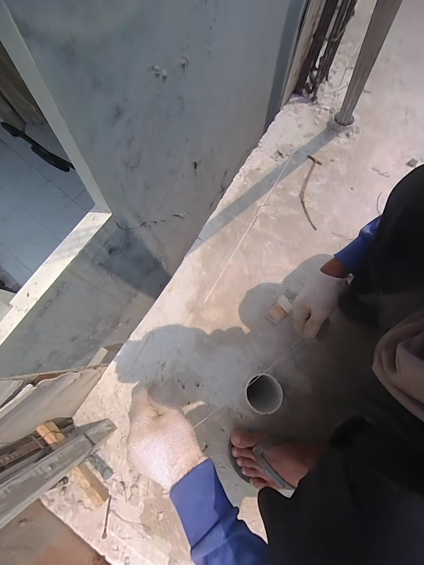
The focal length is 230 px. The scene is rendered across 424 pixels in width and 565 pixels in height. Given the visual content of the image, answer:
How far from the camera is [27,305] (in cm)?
116.2

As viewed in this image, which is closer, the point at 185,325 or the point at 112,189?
the point at 185,325

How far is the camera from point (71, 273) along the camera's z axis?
50.88 inches

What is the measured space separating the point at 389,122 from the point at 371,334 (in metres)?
0.763

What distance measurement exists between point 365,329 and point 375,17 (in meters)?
0.576

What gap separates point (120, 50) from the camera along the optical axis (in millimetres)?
797

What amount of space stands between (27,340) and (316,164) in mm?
1600

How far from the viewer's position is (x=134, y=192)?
55.53 inches

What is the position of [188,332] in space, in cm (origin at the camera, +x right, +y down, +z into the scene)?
(-6.1, 13.3, 62.0)

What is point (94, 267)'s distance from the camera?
1444 millimetres

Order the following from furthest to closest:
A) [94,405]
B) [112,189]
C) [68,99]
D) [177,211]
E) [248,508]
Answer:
[177,211] → [112,189] → [68,99] → [94,405] → [248,508]

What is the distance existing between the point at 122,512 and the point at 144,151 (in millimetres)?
1457

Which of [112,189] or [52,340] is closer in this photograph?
[112,189]

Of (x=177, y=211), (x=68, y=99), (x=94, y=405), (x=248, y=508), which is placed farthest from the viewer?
(x=177, y=211)

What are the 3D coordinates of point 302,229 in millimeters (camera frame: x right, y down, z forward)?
(268, -159, 697)

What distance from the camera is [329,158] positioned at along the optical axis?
769 millimetres

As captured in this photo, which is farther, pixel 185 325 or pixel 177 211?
pixel 177 211

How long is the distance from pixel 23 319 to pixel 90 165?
81.9 centimetres

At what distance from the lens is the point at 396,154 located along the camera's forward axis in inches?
30.73

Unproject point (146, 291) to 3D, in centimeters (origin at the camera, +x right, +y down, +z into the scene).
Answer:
(-62.4, 8.6, 224.1)

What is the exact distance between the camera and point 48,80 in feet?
2.401

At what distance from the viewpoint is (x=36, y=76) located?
72.6cm

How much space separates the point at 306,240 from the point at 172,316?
443mm
